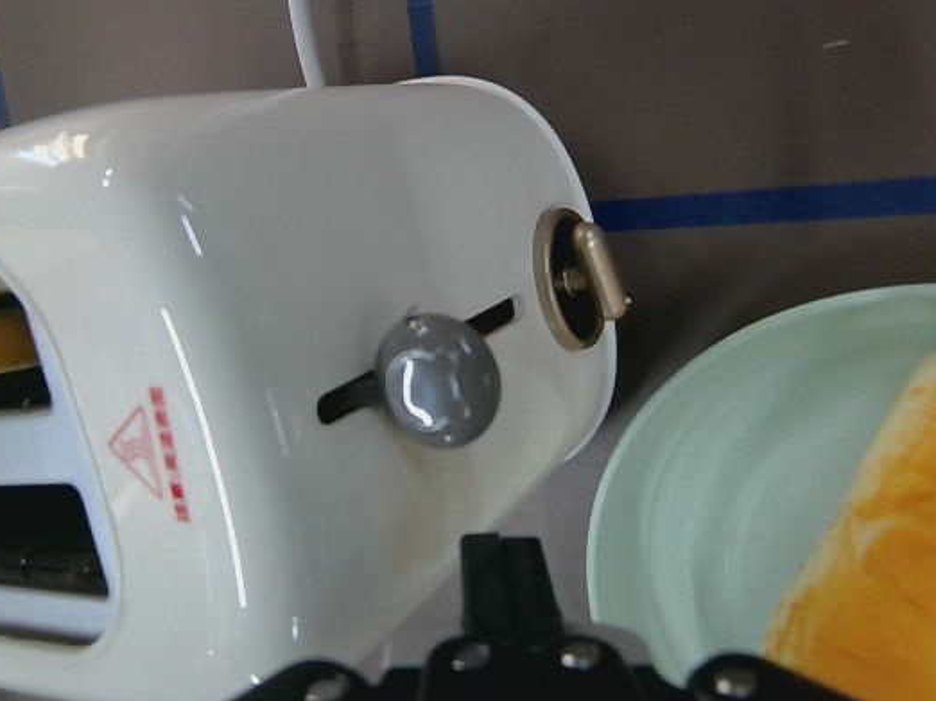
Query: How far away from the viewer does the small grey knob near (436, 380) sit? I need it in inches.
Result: 5.6 inches
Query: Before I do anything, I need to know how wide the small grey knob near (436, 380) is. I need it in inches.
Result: 0.8 inches
